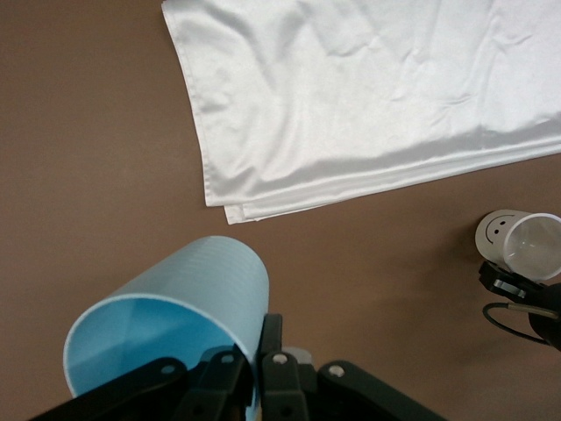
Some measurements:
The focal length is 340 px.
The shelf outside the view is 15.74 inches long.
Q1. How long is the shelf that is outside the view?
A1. The shelf is 15.74 inches long.

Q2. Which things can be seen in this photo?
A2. A white cloth, a light blue cup, a small white cup with a face on it, black gripper parts, a black cable and a brown surface are in view.

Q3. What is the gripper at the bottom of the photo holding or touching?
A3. A light blue cup

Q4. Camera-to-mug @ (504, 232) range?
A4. 472 mm

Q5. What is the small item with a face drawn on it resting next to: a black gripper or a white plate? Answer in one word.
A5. Gripper

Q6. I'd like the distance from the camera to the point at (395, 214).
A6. 547 mm

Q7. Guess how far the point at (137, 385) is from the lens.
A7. 97 mm

